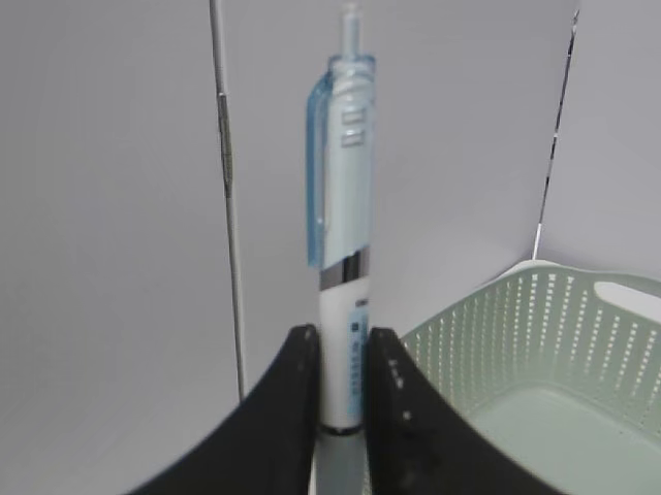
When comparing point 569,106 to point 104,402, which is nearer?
point 104,402

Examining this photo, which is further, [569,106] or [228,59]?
[569,106]

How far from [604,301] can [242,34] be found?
0.907 ft

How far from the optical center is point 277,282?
310mm

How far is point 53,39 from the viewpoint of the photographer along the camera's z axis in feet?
0.626

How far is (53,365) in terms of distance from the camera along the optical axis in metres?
0.227

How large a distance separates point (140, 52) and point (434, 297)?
0.325m

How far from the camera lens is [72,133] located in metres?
0.205

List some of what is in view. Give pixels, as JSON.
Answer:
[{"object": "pale blue pen", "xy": [346, 206]}]

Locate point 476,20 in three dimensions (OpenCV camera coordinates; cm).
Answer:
(10.7, -15.4, 37.2)

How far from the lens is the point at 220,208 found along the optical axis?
10.41 inches

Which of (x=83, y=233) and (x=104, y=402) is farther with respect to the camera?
(x=104, y=402)

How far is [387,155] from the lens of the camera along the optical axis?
0.347 meters

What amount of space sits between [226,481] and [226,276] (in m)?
0.222

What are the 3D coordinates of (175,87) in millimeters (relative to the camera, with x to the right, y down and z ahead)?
(-69, -64, 228)

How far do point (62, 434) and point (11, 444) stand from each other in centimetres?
2.1

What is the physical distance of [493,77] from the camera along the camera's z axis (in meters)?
0.413

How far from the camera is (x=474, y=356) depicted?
1.106 ft
